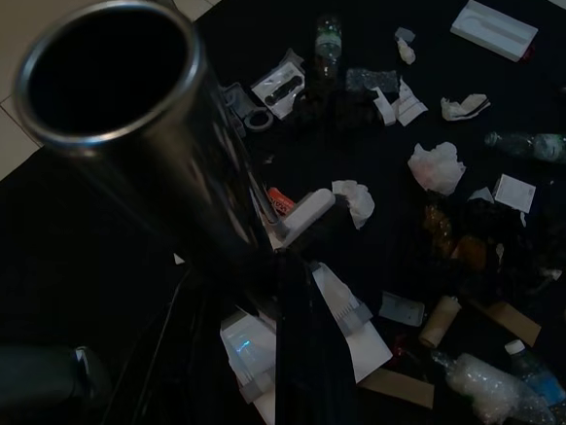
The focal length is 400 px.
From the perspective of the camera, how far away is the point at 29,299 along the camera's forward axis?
64.3 centimetres

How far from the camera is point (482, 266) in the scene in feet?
1.827

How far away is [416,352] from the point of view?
57.3cm

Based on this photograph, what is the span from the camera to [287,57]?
758 mm

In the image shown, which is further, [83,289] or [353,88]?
[353,88]

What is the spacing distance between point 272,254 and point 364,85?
27.52 inches

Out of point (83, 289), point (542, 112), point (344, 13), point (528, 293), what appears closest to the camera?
point (528, 293)

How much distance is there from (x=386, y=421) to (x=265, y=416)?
6.75 inches

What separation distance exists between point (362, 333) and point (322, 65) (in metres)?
0.478

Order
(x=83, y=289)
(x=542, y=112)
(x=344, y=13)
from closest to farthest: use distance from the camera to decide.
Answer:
1. (x=83, y=289)
2. (x=542, y=112)
3. (x=344, y=13)

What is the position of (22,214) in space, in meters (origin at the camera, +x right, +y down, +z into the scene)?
(-0.461, 0.004, 0.697)

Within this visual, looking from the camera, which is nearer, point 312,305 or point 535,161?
point 312,305

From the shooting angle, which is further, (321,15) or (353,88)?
(321,15)

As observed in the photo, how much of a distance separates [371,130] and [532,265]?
0.334 meters

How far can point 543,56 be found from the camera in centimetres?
75.2

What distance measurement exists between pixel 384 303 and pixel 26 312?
57.2cm

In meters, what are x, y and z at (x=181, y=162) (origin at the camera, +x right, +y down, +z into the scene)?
(-0.015, -0.008, 0.060)

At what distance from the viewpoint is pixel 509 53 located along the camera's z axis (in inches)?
29.48

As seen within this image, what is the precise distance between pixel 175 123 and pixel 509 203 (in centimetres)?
69.6

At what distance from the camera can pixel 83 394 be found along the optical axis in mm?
371

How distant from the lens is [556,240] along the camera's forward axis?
1.937 feet

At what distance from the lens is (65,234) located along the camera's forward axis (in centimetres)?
67.9

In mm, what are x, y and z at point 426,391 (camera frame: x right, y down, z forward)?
(204, 254, 551)
